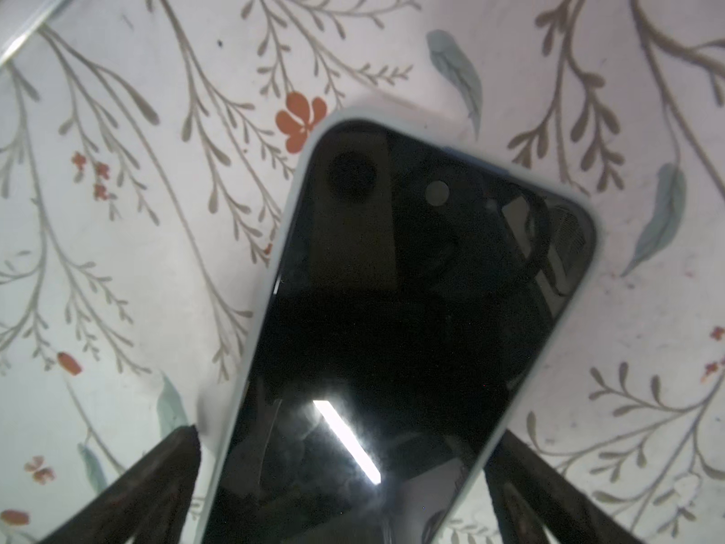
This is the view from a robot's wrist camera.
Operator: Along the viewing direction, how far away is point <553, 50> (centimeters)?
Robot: 7.2 cm.
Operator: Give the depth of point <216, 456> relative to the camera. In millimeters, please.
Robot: 97 mm.
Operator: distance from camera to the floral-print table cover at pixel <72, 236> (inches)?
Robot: 3.2 in.
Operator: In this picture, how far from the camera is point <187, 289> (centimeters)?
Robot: 8.5 cm.
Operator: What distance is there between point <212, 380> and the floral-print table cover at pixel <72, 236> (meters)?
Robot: 0.055 m.
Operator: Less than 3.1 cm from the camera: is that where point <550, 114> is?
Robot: No.
